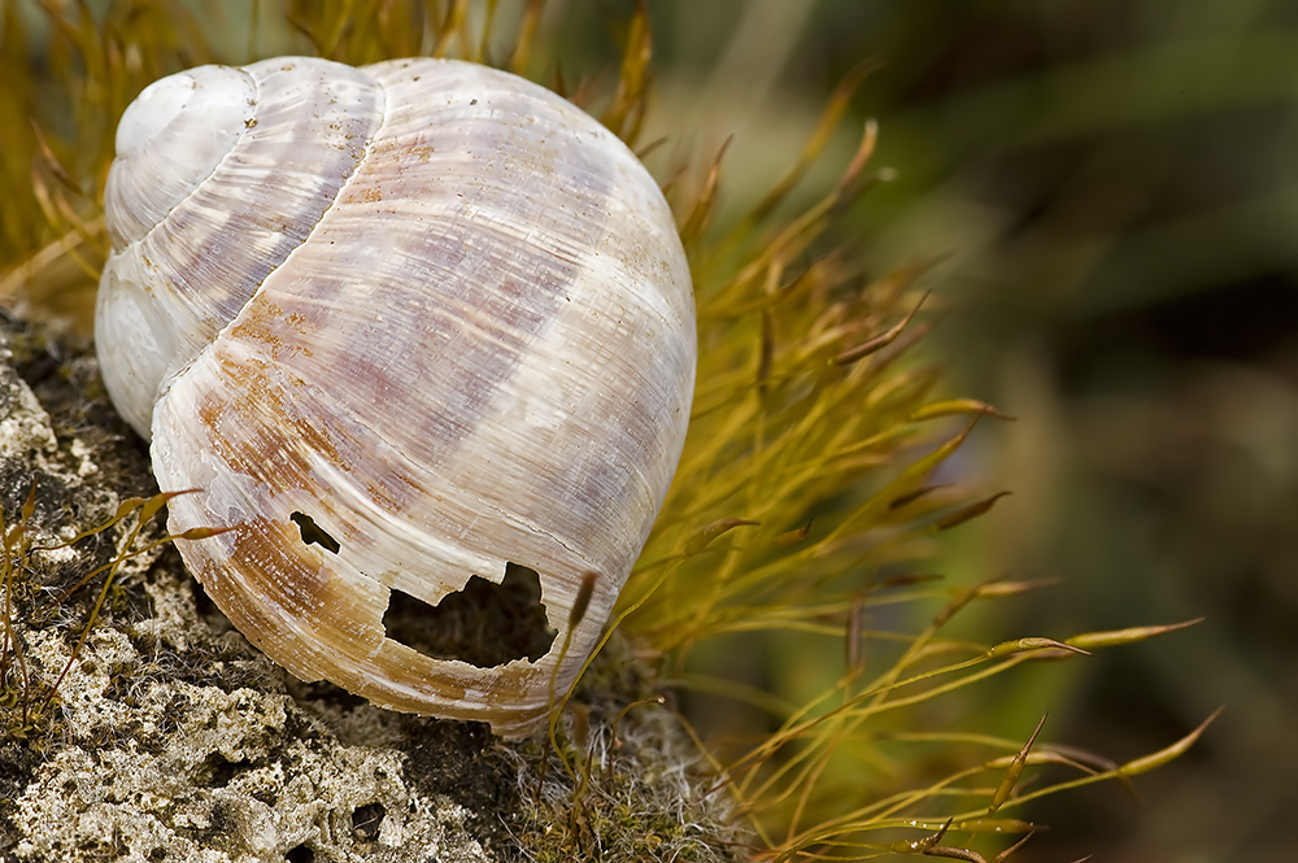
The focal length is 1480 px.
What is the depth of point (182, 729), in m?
0.075
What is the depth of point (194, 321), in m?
0.076
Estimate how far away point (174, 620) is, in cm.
7.8
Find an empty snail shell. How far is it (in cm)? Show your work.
Position in the image: (397, 364)
Endpoints: (257, 62), (548, 706)
Span in pixels = √((548 - 257)² + (706 - 62)²) = 707 px
Actual span ≈ 3.6 cm
Depth = focal length · actual span / span in pixels = 1480 · 3.6 / 707 = 7.5 cm
